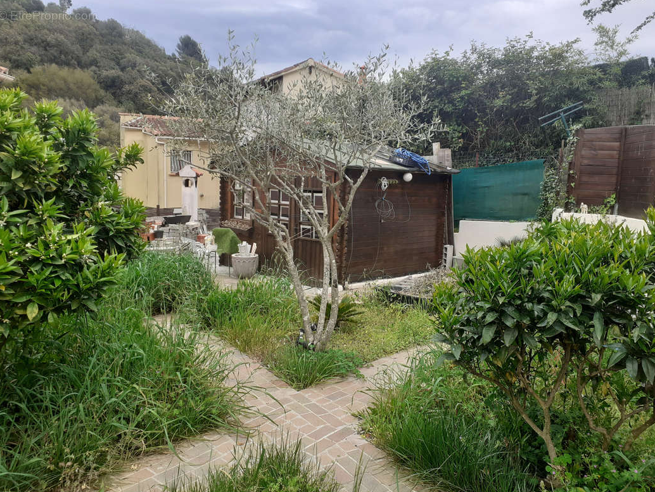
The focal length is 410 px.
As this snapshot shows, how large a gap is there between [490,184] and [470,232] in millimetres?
1340

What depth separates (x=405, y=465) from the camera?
8.56 feet

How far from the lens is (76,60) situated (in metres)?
28.9

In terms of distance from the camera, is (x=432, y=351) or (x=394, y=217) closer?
(x=432, y=351)

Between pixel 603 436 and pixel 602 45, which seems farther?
pixel 602 45

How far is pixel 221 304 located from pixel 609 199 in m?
6.93

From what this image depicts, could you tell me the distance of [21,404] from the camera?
2398mm

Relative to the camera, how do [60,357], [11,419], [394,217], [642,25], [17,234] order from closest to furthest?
[17,234]
[11,419]
[60,357]
[394,217]
[642,25]

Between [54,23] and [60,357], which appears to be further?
[54,23]

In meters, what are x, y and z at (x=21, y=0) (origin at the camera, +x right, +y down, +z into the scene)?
(-25.75, -20.64, 34.78)

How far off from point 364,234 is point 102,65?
2913 centimetres

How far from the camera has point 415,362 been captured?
13.1 feet

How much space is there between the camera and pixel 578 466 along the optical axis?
2.15m

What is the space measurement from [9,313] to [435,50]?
14.9m

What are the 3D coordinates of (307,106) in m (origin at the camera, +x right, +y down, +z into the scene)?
(-0.22, -1.54, 4.59)

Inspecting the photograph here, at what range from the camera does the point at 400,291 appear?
6.68m

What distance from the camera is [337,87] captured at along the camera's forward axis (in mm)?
4643

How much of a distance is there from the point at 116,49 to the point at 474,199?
3064 centimetres

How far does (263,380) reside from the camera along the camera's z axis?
12.8ft

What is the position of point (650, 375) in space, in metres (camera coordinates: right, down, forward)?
(1.30, 0.52, 1.68)

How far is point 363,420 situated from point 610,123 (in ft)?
38.6

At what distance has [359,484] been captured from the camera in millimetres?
2259

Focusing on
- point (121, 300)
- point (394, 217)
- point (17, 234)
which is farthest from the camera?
point (394, 217)
